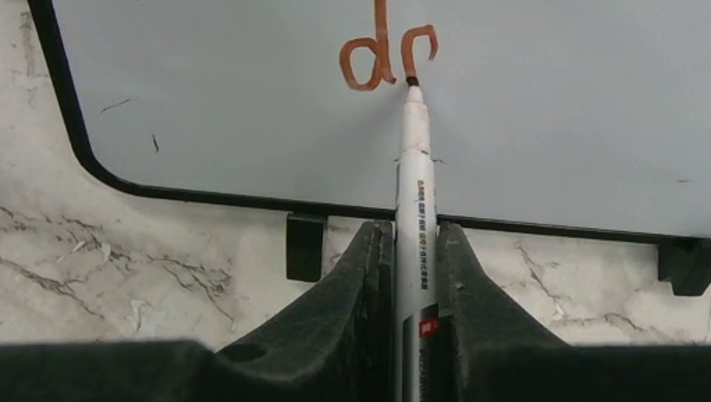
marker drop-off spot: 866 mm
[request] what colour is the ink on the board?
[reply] orange-brown
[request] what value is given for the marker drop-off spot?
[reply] 866 mm
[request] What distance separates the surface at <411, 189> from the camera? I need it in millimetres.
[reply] Approximately 147 mm.
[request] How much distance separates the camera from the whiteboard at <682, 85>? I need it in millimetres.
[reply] Approximately 173 mm.
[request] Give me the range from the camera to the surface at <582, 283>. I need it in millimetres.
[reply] Approximately 252 mm.
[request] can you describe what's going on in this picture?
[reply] a dark gripper is holding a marker with its tip against a board, where some letter-like strokes have been drawn. the board has a dark rim and rests on a marble-patterned surface, with a couple of dark blocks sticking out along its edge.
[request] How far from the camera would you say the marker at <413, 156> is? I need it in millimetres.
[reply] Approximately 155 mm.
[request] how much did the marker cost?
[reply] i can't tell the marker's price from a photo.
